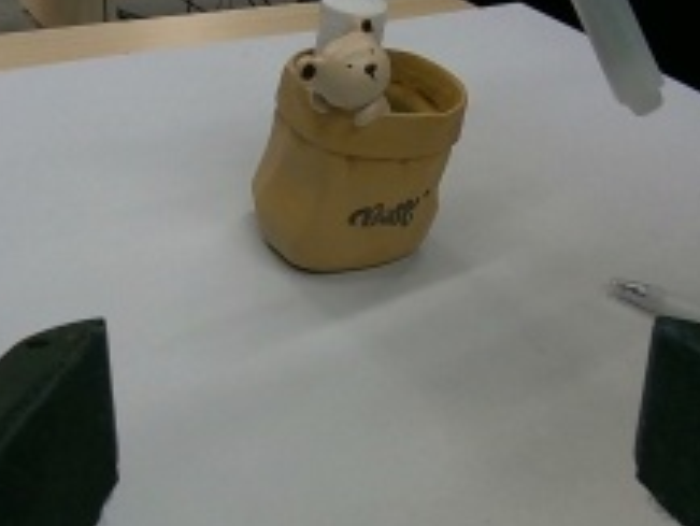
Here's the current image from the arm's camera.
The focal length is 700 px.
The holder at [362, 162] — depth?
Approximately 28 cm.

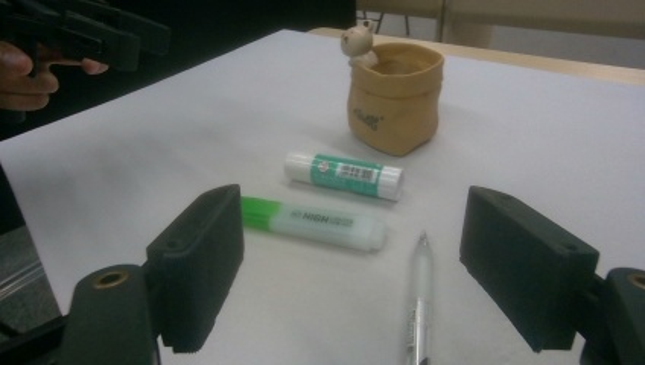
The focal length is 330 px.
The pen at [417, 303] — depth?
Approximately 18 cm.

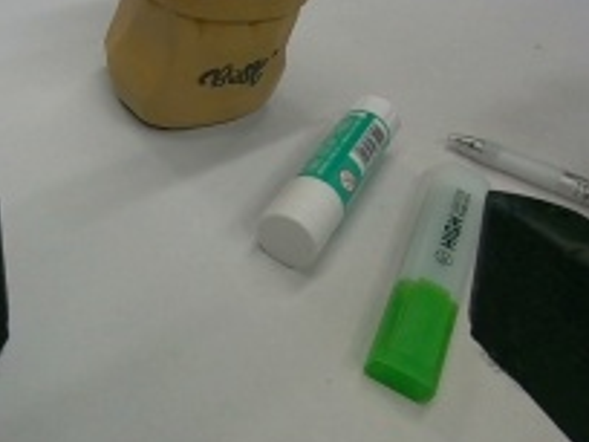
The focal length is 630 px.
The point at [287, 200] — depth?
Approximately 24 cm.

